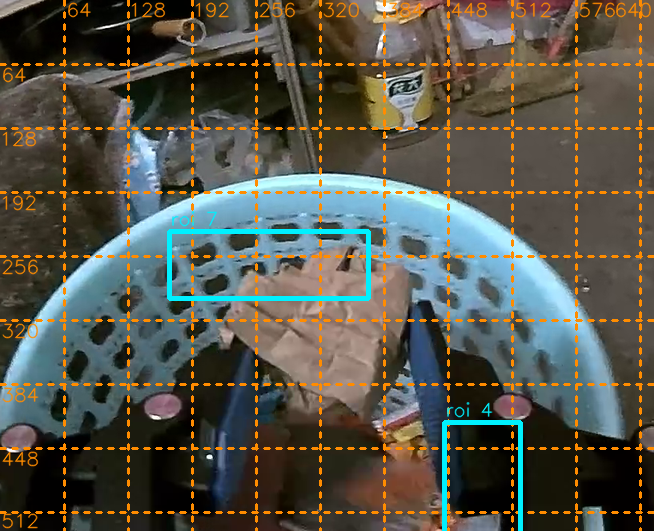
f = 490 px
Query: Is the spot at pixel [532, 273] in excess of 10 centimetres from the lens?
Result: Yes.
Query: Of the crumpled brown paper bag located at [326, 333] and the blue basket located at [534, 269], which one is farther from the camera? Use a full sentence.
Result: Between the blue basket located at [534, 269] and the crumpled brown paper bag located at [326, 333], the one lying at greater depth is the blue basket.
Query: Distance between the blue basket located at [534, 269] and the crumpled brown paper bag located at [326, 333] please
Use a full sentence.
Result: The blue basket located at [534, 269] and the crumpled brown paper bag located at [326, 333] are 11.9 centimetres apart.
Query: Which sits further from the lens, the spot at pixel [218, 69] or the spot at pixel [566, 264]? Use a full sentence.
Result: Checking the spot at pixel [566, 264] against the spot at pixel [218, 69], the farther from the camera turns out to be the spot at pixel [218, 69].
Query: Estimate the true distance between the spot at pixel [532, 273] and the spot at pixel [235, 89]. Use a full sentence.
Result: The vector from the spot at pixel [532, 273] to the spot at pixel [235, 89] has a length of 91.2 centimetres.
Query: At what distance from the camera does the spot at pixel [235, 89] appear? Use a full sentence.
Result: The camera is separated from the spot at pixel [235, 89] by 97.8 centimetres.
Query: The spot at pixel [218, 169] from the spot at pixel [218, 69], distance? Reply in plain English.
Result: Straight-line distance, the spot at pixel [218, 169] to the spot at pixel [218, 69]: 21.8 centimetres.
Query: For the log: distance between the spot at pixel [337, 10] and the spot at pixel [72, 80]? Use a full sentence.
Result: The real-world distance between the spot at pixel [337, 10] and the spot at pixel [72, 80] is approximately 69.4 centimetres.
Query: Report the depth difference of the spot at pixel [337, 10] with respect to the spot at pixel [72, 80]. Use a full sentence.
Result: The depth gap between the spot at pixel [72, 80] and the farther spot at pixel [337, 10] is 51.6 centimetres.
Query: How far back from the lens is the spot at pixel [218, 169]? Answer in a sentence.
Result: The distance between the camera and the spot at pixel [218, 169] comes out to 96.8 centimetres.
